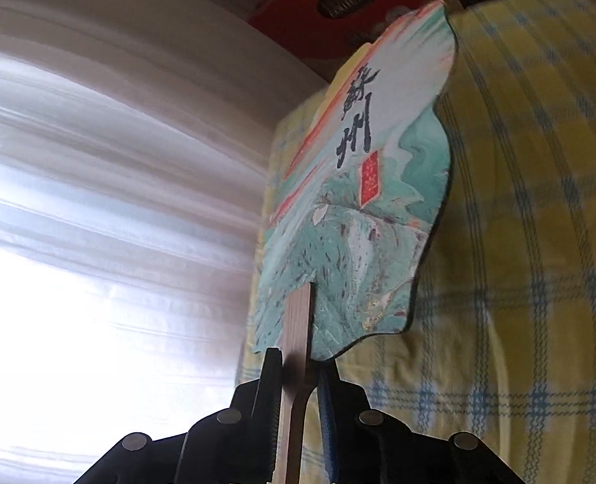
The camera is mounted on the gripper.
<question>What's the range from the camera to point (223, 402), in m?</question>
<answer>0.448 meters</answer>
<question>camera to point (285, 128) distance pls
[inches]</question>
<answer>12.9 inches</answer>
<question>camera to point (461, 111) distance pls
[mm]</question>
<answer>164 millimeters</answer>
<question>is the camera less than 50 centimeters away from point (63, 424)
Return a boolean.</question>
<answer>true</answer>
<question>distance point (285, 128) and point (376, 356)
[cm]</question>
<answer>26.1 centimeters</answer>
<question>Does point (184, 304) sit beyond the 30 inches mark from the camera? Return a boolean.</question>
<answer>false</answer>
